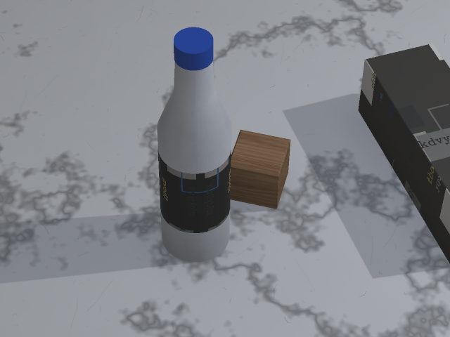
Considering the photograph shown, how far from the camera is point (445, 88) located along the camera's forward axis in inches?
44.21

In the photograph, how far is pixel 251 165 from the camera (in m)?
1.086

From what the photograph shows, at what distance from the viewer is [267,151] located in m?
1.098

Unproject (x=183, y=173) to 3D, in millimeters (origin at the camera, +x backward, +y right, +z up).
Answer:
(-989, -34, -4)

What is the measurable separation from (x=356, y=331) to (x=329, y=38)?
0.366 m

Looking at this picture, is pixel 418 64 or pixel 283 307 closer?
pixel 283 307

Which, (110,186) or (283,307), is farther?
(110,186)

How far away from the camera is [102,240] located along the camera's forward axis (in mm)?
1087

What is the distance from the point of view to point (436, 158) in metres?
1.064

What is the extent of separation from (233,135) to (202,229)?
162 millimetres

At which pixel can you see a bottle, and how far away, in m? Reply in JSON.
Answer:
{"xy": [194, 155], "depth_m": 0.971}

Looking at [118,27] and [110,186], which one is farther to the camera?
[118,27]

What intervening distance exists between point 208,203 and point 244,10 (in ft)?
1.132

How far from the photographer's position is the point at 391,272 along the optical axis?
3.501 feet

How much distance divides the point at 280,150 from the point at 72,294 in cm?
22.4

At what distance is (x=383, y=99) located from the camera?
1128 millimetres

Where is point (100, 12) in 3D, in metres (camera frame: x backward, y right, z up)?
(-1.294, -0.130, 0.163)

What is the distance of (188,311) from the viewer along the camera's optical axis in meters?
1.037
